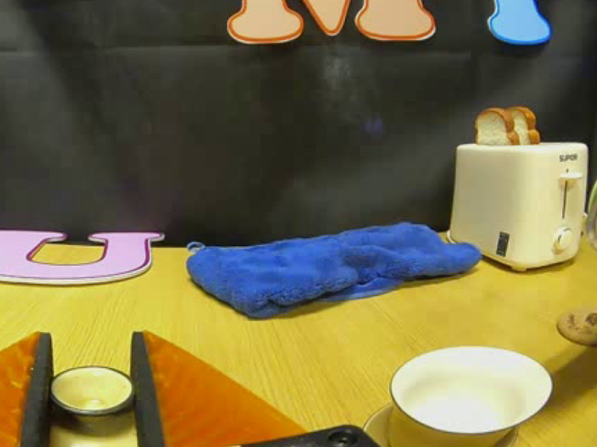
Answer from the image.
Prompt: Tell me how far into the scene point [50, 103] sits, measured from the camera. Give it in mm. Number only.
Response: 659

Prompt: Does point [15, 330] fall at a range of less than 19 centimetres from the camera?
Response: No.

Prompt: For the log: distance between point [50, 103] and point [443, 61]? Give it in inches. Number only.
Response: 29.7

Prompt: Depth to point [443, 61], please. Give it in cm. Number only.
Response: 78.8

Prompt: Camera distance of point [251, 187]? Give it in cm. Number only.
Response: 78.6

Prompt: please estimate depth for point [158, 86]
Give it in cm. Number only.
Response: 69.4

